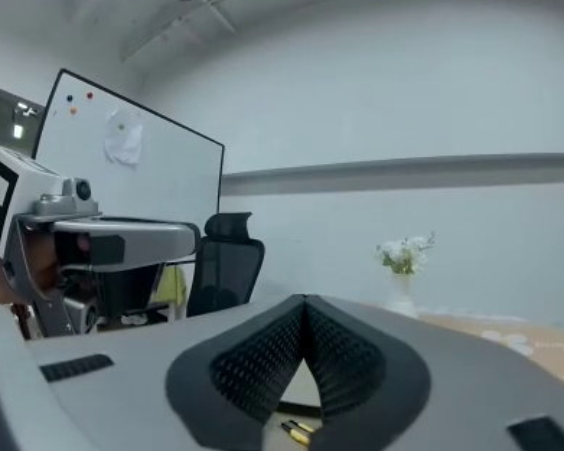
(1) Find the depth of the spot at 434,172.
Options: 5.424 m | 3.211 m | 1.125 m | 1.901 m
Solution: 1.125 m
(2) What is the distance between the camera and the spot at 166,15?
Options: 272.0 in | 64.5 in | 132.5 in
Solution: 64.5 in
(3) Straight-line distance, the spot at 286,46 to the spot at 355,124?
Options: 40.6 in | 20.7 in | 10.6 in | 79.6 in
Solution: 40.6 in
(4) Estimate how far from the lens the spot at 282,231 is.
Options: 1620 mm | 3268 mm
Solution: 1620 mm
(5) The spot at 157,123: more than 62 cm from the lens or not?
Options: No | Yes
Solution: Yes
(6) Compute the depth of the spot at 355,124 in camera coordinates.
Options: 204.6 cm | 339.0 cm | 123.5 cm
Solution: 123.5 cm
